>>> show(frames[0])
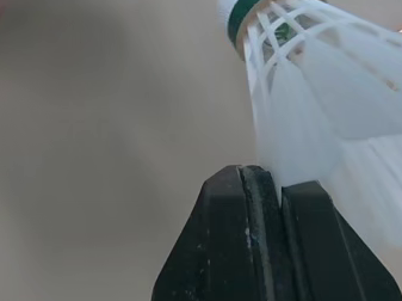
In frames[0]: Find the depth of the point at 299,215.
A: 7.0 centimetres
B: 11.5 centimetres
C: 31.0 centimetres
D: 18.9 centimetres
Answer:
A
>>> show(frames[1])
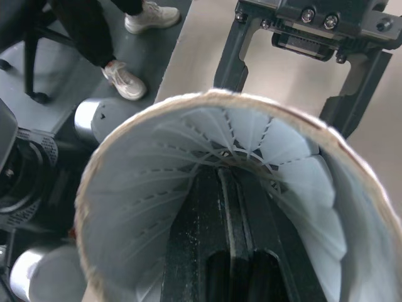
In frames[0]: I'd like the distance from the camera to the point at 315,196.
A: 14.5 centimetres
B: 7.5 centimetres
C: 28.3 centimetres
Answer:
B
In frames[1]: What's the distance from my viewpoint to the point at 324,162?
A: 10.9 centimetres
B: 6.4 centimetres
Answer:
B
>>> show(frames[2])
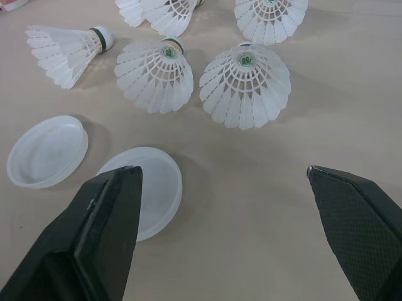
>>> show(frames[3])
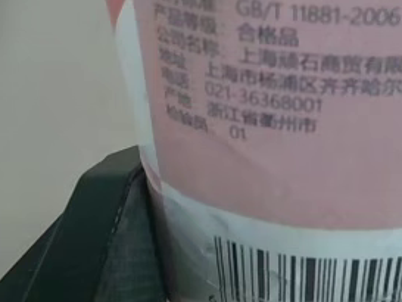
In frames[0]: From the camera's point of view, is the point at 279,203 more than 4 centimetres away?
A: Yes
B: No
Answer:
A
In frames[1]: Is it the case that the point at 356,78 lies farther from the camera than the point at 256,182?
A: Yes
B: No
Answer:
A
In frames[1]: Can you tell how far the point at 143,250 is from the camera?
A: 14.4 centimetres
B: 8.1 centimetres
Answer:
B
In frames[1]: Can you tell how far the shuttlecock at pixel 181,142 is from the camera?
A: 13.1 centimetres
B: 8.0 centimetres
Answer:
B
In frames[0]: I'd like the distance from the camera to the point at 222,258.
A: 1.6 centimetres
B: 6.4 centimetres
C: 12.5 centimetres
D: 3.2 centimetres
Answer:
B
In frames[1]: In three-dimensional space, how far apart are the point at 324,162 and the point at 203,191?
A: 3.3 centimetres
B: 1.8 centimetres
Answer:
A
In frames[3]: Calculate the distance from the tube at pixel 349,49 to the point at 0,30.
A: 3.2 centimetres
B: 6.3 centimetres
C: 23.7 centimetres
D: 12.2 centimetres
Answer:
D
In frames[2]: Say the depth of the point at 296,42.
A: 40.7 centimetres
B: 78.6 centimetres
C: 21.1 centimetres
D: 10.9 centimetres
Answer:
C
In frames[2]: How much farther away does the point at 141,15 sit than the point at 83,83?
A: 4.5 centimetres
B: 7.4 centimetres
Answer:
A
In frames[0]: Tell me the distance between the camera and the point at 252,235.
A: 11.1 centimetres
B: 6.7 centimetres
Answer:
B
